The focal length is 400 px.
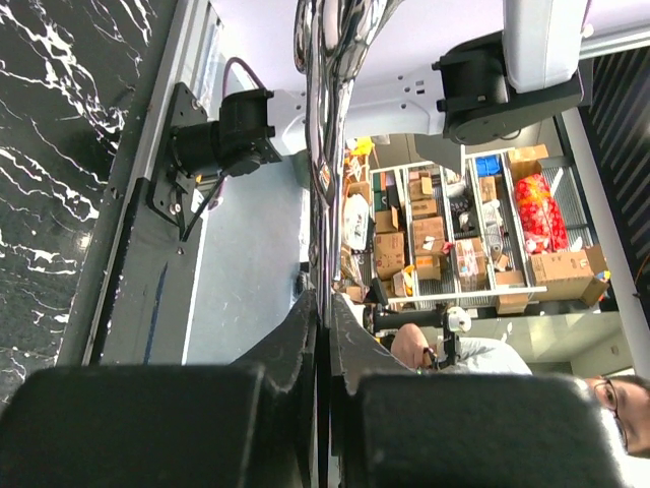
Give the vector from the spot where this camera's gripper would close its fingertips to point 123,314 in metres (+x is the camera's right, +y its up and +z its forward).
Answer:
(-0.208, -0.050, 0.257)

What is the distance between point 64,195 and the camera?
0.36m

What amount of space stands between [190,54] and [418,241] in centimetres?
350.0

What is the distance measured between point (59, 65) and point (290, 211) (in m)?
0.59

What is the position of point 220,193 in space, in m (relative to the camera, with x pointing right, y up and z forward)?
(-0.166, 0.085, 0.623)

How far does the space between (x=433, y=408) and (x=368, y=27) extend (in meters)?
0.09

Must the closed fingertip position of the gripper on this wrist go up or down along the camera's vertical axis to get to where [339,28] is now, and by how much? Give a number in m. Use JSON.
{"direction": "up", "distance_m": 0.073}

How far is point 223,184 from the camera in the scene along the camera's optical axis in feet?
2.07

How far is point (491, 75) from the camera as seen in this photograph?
388mm

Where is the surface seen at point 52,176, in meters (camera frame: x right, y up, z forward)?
(-0.244, 0.063, 0.348)

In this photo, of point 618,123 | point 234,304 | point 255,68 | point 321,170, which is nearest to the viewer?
point 321,170

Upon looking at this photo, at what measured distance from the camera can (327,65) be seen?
0.326 feet

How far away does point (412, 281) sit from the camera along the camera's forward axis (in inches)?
148.04

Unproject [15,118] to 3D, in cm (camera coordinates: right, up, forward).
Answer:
(-25.6, 10.6, 32.3)

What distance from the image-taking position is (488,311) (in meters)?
3.88

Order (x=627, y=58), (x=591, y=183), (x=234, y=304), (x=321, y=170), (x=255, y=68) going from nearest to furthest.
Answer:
(x=321, y=170) < (x=234, y=304) < (x=255, y=68) < (x=627, y=58) < (x=591, y=183)

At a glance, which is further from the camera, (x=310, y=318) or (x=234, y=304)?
(x=234, y=304)

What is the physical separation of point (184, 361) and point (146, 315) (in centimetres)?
8.9

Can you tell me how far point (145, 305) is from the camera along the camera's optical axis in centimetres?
43.7

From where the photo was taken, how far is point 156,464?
0.03 meters

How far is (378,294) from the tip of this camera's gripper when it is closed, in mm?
2906

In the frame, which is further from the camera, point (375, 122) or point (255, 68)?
point (255, 68)

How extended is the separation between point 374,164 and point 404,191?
1.782ft

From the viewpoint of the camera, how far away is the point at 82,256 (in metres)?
0.37

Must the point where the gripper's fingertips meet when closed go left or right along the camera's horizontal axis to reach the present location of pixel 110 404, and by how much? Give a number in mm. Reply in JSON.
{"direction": "left", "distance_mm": 16}

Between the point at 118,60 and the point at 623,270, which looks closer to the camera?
the point at 118,60

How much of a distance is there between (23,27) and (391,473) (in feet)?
1.50
